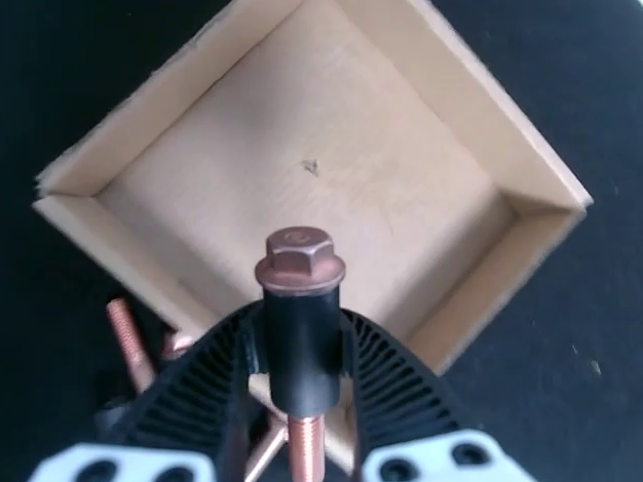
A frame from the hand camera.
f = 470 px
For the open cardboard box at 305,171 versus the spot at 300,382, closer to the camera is the spot at 300,382.
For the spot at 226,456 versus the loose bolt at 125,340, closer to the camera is the spot at 226,456.
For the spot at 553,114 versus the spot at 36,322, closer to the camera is the spot at 36,322.
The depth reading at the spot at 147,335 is 0.22 metres.
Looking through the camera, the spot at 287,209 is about 0.21 metres away.
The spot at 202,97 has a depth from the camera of 0.21 metres.
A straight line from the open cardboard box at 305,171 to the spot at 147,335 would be 0.10 metres long.
